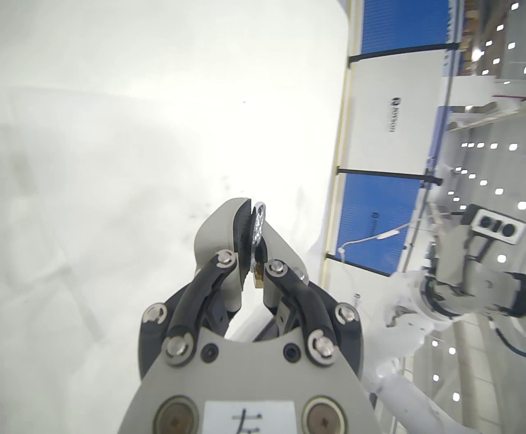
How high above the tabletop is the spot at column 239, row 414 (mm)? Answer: Its height is 146 millimeters.
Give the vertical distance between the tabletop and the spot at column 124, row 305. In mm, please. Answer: Its height is 0 millimeters.
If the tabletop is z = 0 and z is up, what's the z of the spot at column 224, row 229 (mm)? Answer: Its height is 96 millimeters.
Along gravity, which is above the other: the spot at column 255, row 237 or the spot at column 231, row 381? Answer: The spot at column 231, row 381 is higher.
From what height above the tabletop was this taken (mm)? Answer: The camera is at 163 millimeters.
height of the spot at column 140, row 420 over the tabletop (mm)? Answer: Its height is 127 millimeters.
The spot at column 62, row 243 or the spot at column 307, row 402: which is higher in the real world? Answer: The spot at column 307, row 402 is higher.
